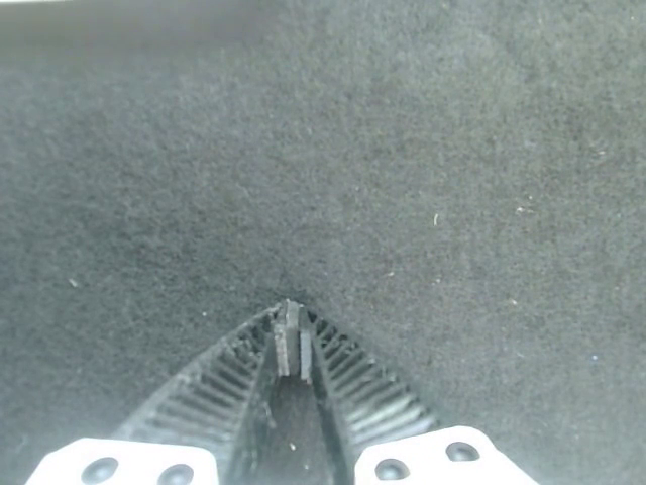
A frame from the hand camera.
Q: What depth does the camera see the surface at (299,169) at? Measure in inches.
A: The surface at (299,169) sits about 5.1 in away.
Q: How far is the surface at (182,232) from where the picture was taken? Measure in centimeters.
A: I'd say 12.8 cm.
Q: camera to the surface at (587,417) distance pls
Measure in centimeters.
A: 13.7 cm or so.
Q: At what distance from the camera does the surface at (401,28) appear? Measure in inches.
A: The surface at (401,28) sits about 4.9 in away.
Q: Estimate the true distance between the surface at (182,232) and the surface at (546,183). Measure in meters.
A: I get 0.106 m.
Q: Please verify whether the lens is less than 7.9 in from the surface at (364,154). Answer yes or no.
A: yes
